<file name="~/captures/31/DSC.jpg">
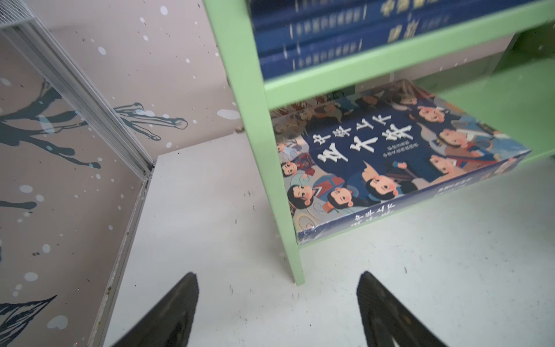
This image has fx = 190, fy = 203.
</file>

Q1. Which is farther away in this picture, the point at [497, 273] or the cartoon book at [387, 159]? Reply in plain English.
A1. The point at [497, 273] is farther.

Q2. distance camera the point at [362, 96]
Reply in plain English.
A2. About 29.0 cm.

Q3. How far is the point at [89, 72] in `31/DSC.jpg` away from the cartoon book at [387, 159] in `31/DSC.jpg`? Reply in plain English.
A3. Roughly 57.6 cm in a straight line.

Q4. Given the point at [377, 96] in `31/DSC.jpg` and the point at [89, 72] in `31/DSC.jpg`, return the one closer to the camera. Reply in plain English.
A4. It looks like the point at [377, 96] in `31/DSC.jpg` is nearer.

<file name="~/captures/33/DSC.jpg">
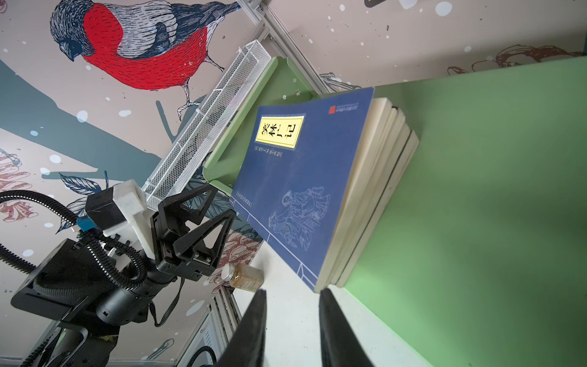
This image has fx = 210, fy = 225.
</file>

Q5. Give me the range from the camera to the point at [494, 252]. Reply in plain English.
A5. The point at [494, 252] sits about 11.4 cm away.

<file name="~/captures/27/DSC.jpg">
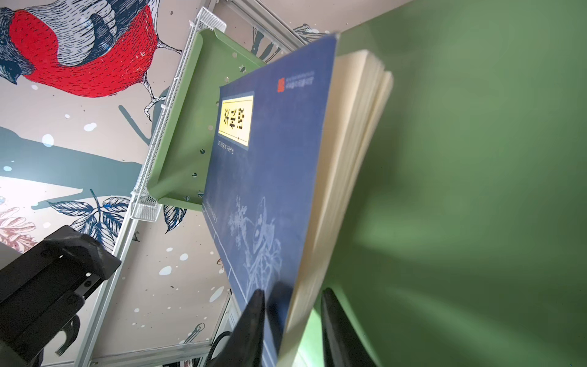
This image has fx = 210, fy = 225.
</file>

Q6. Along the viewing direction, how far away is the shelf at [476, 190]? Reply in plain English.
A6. Roughly 7.3 cm from the viewpoint.

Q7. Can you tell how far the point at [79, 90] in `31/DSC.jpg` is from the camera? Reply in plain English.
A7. 39.5 cm from the camera.

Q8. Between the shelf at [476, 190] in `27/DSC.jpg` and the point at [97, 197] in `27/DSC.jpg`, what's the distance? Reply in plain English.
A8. Somewhere around 69.7 cm.

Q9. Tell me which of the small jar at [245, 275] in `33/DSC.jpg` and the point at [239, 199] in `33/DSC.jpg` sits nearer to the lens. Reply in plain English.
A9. The closer one is the point at [239, 199] in `33/DSC.jpg`.

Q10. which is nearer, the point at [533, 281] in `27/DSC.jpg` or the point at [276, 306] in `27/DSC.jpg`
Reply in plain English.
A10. the point at [533, 281] in `27/DSC.jpg`

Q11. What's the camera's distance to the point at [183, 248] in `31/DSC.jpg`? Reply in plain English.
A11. Roughly 34.9 cm.

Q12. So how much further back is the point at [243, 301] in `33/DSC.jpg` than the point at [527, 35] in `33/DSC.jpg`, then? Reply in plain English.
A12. About 32.0 cm.

